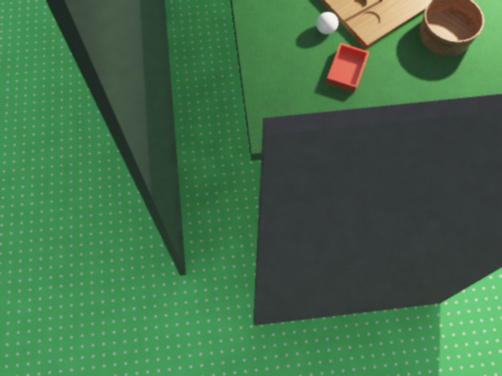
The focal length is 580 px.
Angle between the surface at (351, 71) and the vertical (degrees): 90
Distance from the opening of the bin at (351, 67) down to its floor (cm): 1.8
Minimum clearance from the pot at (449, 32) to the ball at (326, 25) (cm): 16.9
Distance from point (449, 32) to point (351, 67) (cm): 22.3
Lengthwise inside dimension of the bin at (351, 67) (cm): 8.1
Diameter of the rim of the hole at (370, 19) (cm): 4.0
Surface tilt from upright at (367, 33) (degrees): 90
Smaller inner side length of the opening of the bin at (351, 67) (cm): 5.3
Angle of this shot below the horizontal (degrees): 68
